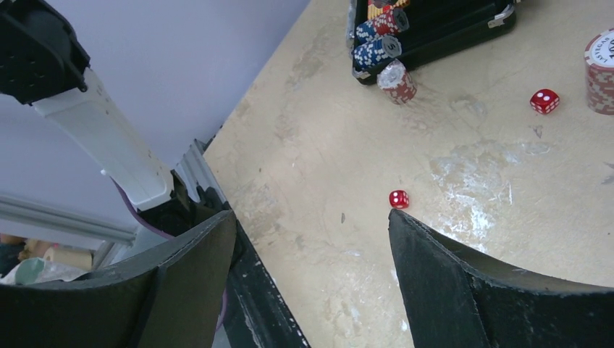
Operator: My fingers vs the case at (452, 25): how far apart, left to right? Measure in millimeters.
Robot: 184 mm to the right
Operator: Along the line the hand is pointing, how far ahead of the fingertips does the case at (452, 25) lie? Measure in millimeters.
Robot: ~338 mm
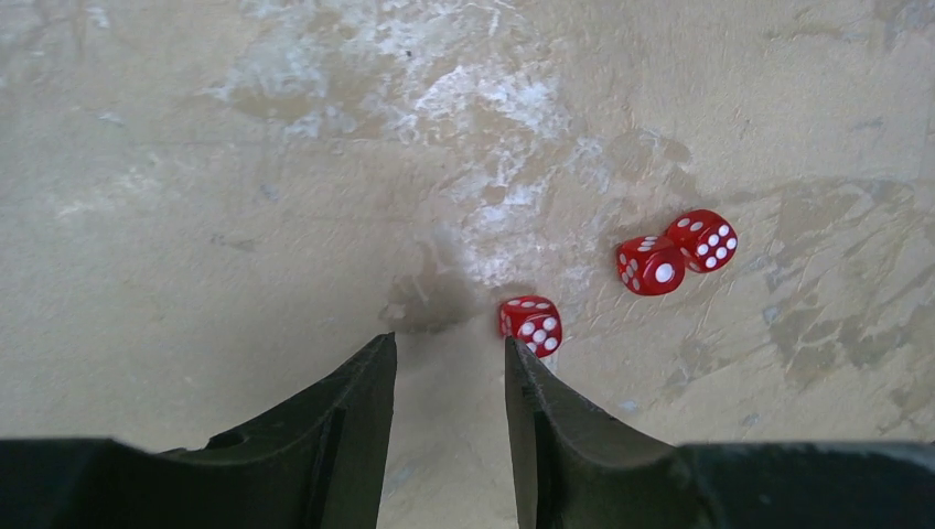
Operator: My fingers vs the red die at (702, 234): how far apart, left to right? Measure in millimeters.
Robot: 89 mm to the right
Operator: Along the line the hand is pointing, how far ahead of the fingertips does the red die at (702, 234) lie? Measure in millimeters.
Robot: ~39 mm
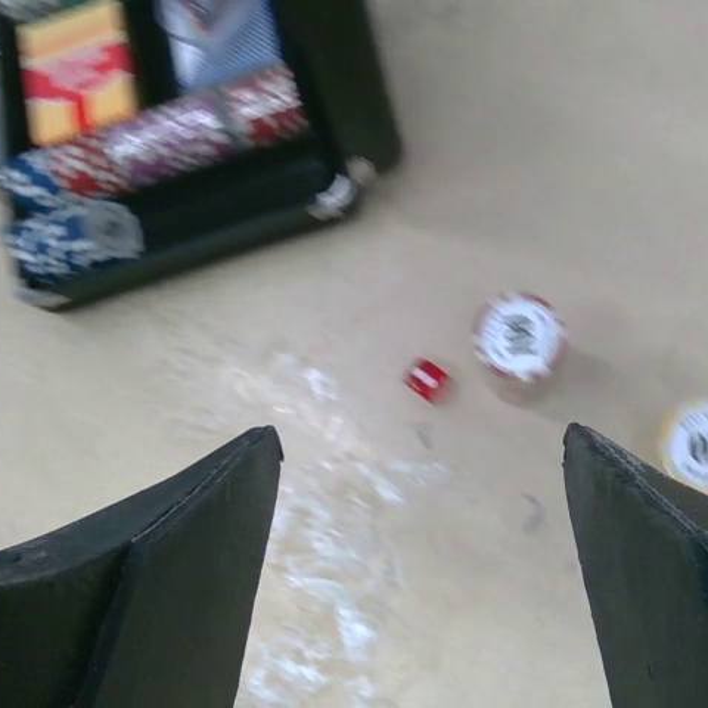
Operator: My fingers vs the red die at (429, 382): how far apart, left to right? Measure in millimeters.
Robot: 4 mm to the right
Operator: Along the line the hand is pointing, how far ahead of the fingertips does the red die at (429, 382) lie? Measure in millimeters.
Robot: ~140 mm
